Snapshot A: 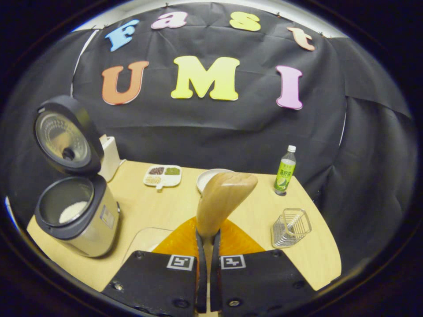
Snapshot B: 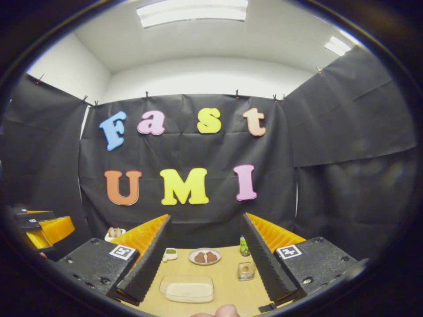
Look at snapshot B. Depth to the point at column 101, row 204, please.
Approx. 0.786 m
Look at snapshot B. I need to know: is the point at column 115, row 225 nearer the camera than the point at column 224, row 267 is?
No
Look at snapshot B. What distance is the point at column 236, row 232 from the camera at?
Approx. 0.968 m
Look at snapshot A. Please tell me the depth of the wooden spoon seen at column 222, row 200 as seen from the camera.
Approx. 0.087 m
